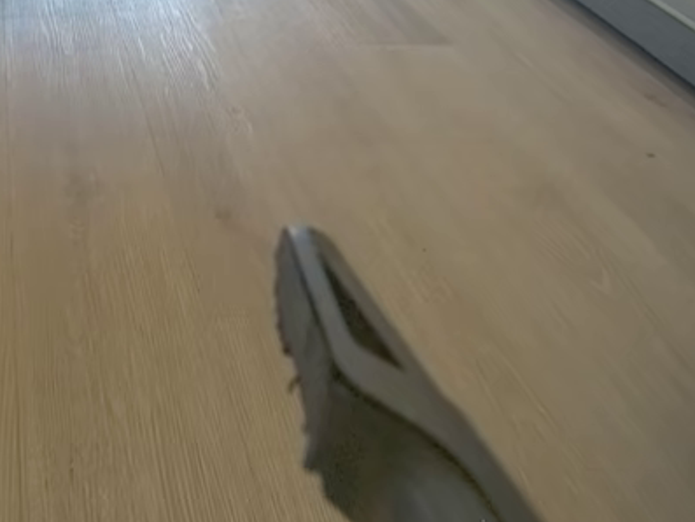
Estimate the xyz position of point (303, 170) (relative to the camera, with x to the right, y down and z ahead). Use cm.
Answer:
(-5.4, -11.1, 106.7)

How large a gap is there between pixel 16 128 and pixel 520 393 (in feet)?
2.121

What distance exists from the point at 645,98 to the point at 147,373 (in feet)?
3.055

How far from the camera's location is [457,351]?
875 mm

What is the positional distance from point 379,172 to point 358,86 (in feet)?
0.722

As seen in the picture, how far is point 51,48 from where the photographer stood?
1.185 m

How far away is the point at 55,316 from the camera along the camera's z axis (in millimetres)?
797

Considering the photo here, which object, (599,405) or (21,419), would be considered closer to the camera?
(21,419)

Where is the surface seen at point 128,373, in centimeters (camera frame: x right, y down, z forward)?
(-19.5, 10.3, 76.5)

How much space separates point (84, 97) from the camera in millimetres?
1103

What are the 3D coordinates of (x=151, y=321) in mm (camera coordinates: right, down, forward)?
(-187, 60, 817)

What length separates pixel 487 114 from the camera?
49.41 inches

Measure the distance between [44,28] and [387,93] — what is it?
0.528 meters

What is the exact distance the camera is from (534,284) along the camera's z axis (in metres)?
0.979

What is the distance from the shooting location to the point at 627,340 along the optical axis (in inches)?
37.09

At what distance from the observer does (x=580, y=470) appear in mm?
798

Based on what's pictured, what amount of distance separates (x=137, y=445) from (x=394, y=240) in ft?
1.319

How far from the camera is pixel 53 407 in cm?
71.9

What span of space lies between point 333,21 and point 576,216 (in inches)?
21.48

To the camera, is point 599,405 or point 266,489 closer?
point 266,489
